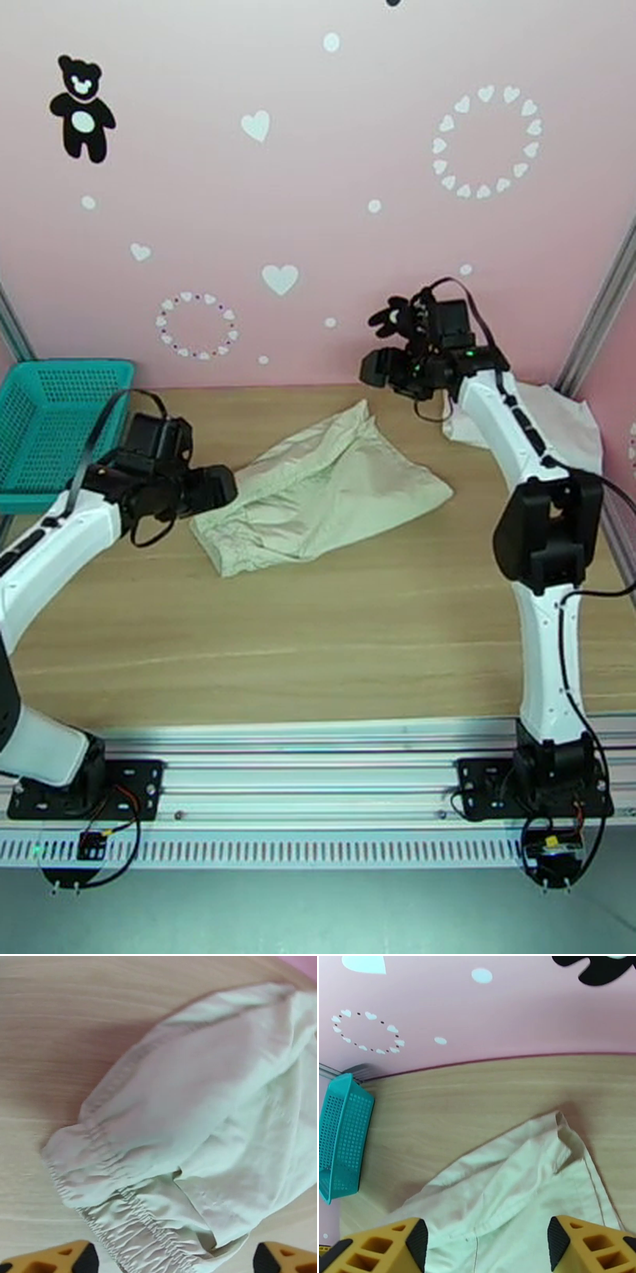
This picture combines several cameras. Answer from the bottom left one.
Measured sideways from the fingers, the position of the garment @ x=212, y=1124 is 3 cm to the right.
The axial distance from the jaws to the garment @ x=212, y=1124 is 12 cm.
